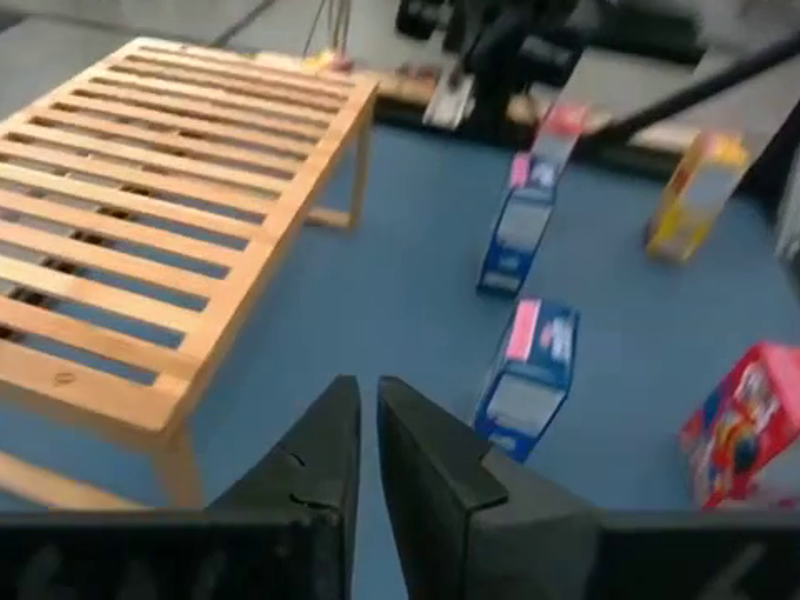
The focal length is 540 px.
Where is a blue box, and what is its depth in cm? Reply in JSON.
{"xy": [520, 224], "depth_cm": 48.2}
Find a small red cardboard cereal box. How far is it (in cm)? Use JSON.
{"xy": [765, 435], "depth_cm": 33.7}
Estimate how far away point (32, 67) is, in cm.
275.5
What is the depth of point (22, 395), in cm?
25.5
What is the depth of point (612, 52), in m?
0.974
